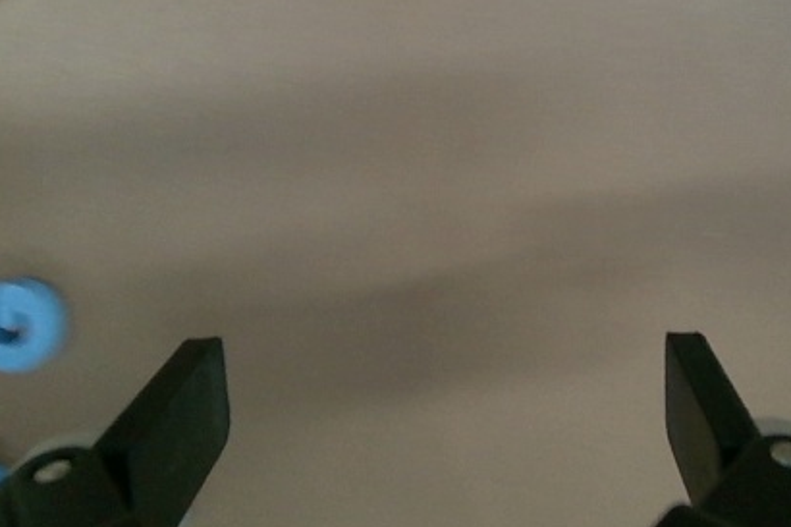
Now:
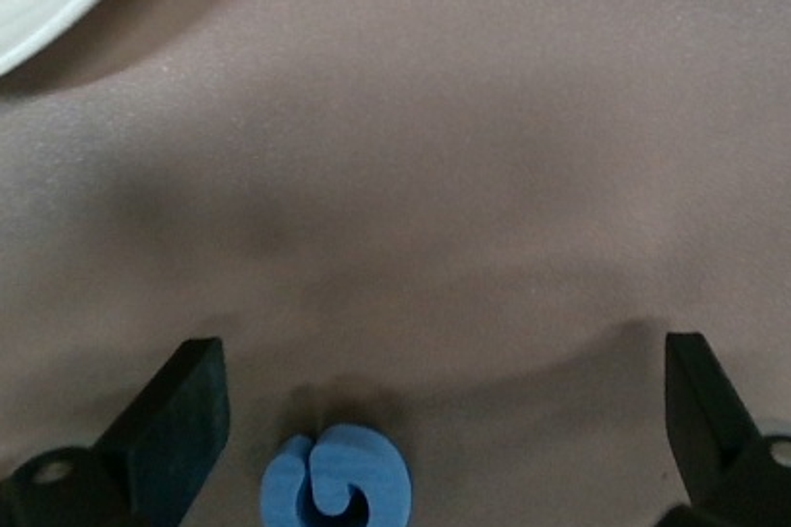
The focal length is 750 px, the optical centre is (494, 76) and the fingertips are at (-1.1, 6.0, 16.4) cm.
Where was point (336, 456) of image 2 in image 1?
[15, 294]
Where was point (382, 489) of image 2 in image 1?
[40, 316]
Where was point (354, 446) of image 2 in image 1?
[26, 289]
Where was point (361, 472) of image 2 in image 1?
[27, 305]
